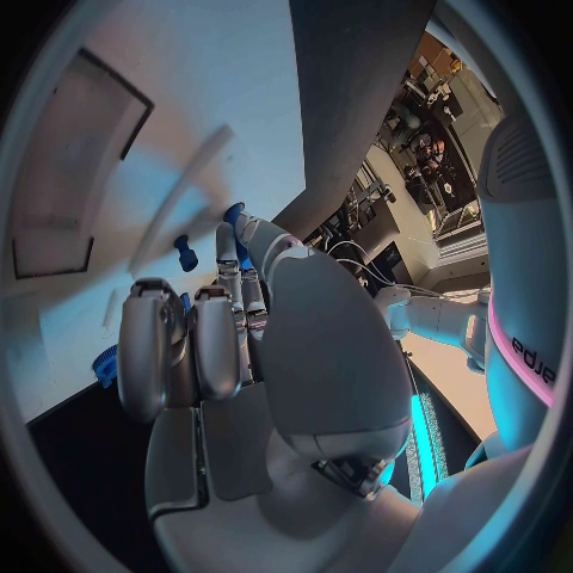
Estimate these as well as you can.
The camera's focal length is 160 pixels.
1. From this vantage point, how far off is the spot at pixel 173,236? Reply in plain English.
The spot at pixel 173,236 appears at a camera distance of 9.3 cm.
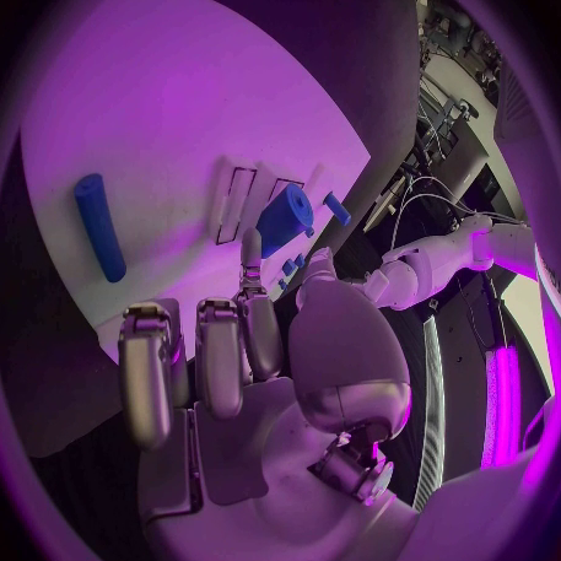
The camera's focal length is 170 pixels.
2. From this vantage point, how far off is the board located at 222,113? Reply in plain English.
The board located at 222,113 appears at a camera distance of 7.0 cm.
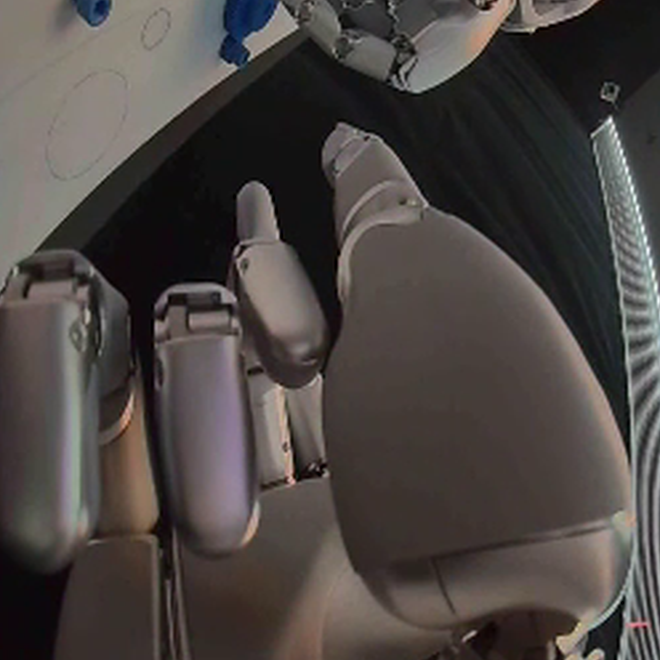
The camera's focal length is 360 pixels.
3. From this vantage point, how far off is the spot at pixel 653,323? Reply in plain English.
The spot at pixel 653,323 appears at a camera distance of 148.6 cm.
